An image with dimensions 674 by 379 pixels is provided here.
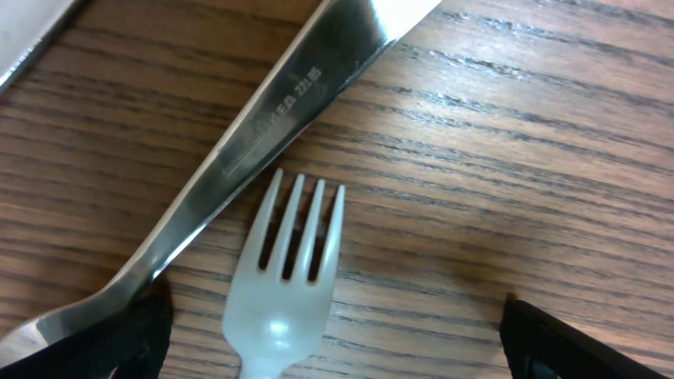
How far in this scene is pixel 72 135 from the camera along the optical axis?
8.2 centimetres

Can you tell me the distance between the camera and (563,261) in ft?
0.296

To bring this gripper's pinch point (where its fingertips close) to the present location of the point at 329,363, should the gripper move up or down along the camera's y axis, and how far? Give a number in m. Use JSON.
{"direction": "down", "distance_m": 0.019}

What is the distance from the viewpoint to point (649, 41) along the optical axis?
0.072 metres

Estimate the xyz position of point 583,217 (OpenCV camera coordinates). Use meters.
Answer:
(0.063, 0.007, 0.086)

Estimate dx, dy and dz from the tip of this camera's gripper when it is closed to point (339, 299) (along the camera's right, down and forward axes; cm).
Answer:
(0.1, -0.3, 0.0)

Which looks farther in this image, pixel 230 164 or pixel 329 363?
pixel 329 363

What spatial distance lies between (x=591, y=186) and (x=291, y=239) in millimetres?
76

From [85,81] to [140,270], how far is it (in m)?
0.049

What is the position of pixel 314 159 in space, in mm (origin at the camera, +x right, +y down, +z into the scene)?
(-6, -7, 82)

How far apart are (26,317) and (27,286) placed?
0.011 metres

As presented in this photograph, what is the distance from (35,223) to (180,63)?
0.060 metres

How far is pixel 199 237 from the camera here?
0.090 m

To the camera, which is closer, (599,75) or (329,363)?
(599,75)

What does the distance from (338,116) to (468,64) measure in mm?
31

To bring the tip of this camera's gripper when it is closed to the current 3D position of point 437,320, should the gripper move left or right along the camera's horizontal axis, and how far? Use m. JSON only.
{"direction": "right", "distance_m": 0.029}

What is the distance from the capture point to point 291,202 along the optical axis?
0.085m

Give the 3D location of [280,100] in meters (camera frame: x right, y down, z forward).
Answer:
(-0.013, -0.020, 0.077)

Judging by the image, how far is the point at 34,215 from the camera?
0.292ft

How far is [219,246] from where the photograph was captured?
0.091 m

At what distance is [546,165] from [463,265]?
3.2 cm

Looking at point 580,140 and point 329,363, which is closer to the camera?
point 580,140

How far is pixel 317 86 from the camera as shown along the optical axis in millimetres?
75

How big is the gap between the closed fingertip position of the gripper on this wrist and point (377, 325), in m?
0.014

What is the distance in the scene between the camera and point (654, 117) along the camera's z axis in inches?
3.06
